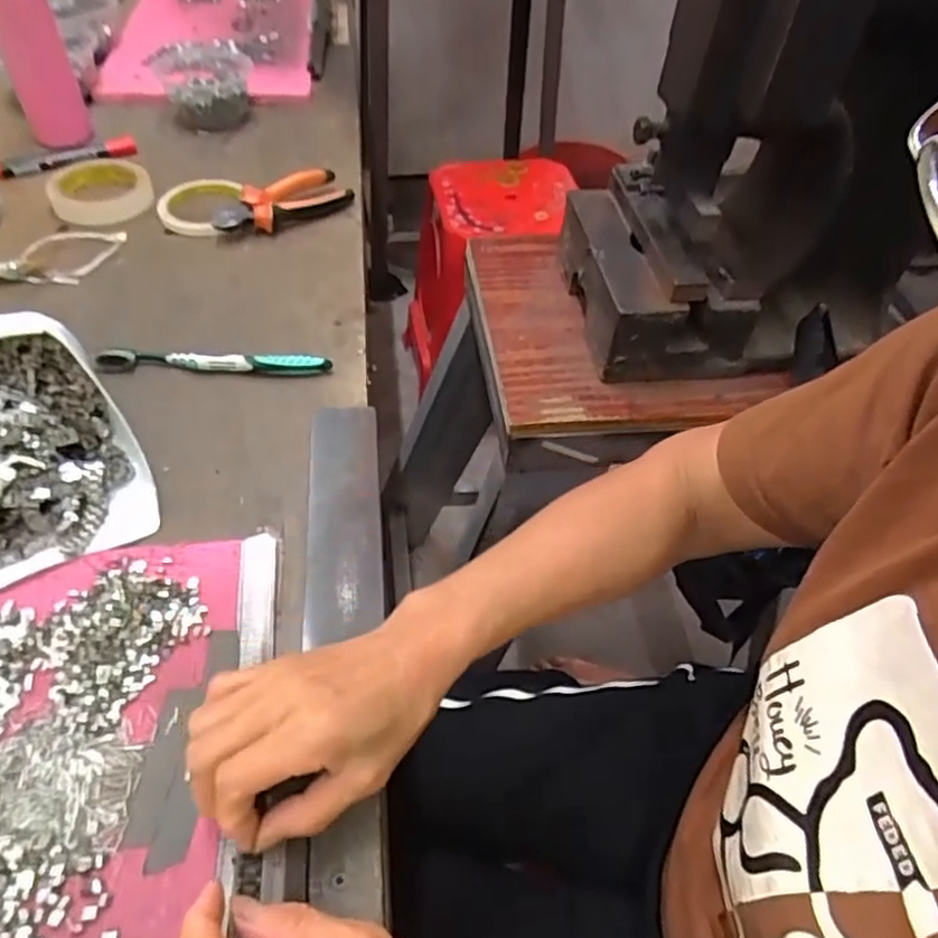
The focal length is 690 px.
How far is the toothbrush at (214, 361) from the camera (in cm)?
56.2
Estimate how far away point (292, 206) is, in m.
0.699
